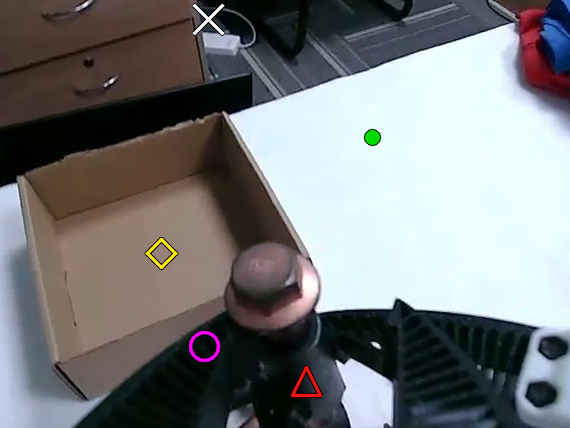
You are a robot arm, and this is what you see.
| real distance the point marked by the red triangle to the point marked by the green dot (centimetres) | 34.2 |
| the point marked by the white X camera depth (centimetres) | 197.6 |
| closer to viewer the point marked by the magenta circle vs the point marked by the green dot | point marked by the magenta circle |
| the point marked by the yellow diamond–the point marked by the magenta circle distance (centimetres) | 27.6 |
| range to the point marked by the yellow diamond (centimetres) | 37.9 |
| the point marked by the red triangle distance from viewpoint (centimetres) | 13.5 |
